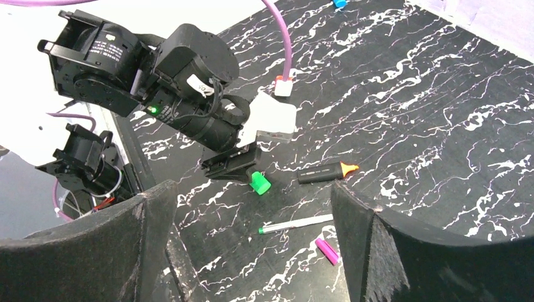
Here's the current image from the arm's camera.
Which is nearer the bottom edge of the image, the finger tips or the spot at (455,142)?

The finger tips.

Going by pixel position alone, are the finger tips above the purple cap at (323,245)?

Yes.

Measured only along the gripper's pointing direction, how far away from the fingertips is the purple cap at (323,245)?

6.8 centimeters.

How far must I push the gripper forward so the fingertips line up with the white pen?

10.6 centimeters.

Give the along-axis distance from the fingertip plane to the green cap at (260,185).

16.9 centimeters.

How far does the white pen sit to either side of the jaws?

7.0 centimeters right.

